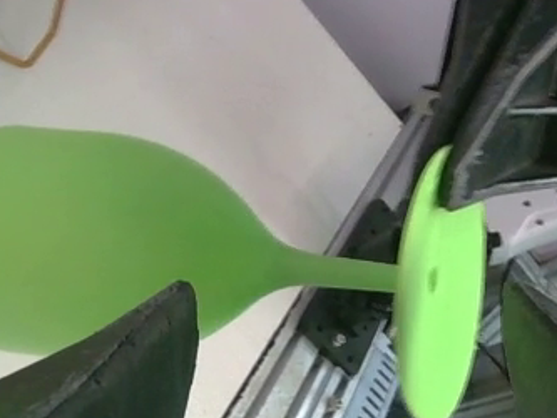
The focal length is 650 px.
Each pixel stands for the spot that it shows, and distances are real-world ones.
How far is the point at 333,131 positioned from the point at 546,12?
52.5 cm

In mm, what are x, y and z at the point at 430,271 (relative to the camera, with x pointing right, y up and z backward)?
(37, -15, -156)

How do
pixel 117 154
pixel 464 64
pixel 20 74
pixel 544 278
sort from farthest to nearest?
pixel 544 278, pixel 20 74, pixel 117 154, pixel 464 64

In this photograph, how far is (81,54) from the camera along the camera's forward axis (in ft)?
1.735

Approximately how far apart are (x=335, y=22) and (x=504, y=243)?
1.399ft

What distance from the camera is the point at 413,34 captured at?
0.786 meters

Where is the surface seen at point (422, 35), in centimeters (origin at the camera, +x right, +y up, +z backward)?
(17.6, 21.1, -78.0)

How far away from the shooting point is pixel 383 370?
0.595 metres

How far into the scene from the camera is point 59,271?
0.191m

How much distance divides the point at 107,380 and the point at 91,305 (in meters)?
0.093

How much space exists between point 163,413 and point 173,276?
0.212 ft

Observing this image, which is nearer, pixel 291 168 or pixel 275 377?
pixel 275 377

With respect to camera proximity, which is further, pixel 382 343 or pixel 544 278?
pixel 544 278

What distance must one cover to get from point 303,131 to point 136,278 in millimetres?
496

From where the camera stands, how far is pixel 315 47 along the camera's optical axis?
0.744 meters

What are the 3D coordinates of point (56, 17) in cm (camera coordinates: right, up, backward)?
(-15.7, 13.7, -48.6)

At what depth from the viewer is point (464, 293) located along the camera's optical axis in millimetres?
179

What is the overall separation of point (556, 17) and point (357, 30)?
2.172 ft

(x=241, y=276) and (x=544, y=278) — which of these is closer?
(x=241, y=276)

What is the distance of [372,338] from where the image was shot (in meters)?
0.591

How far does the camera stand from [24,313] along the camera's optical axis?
19.7 cm

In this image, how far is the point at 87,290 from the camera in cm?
18.9

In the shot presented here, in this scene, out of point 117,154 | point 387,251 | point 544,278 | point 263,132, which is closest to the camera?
point 117,154
